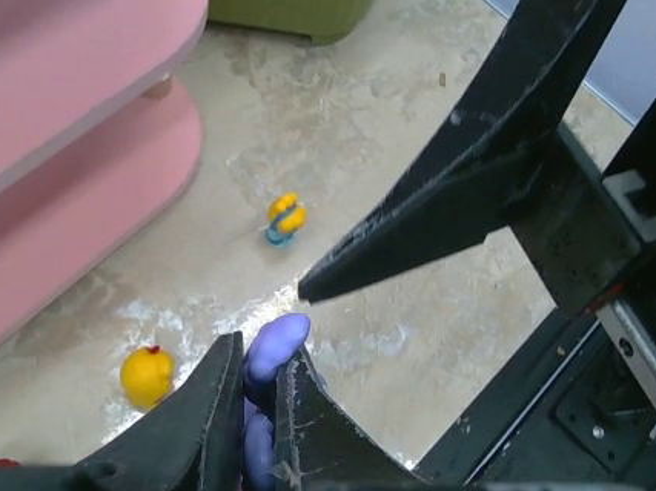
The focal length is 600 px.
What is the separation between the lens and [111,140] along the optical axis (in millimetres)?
493

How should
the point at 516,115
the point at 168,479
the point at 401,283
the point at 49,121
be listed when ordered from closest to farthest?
the point at 168,479, the point at 516,115, the point at 49,121, the point at 401,283

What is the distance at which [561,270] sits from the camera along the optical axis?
195 millimetres

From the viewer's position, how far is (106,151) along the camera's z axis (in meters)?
0.49

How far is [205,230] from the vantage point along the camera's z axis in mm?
509

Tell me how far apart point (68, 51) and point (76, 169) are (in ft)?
0.55

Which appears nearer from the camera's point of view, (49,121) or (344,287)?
(344,287)

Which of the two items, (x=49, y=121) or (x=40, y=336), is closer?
(x=49, y=121)

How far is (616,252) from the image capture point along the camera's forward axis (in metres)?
0.17

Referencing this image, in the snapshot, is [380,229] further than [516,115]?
Yes

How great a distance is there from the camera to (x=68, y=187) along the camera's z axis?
0.47 m

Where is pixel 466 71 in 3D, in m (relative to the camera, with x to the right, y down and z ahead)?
(0.149, -0.188, 0.656)

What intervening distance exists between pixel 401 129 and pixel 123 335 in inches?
13.00

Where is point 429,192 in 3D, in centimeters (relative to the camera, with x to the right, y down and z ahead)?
(2.9, -1.5, 17.2)

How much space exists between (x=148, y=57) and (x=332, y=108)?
28.2 cm

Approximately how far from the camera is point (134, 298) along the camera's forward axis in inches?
18.56

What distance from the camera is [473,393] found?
0.50m

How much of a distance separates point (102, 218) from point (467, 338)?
1.051ft

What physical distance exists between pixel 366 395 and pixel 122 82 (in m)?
0.30

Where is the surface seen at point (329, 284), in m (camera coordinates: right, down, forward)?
(0.000, 0.013, 0.192)

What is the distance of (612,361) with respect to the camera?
0.53m

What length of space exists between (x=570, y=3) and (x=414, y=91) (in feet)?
1.64

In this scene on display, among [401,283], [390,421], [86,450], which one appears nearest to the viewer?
[86,450]
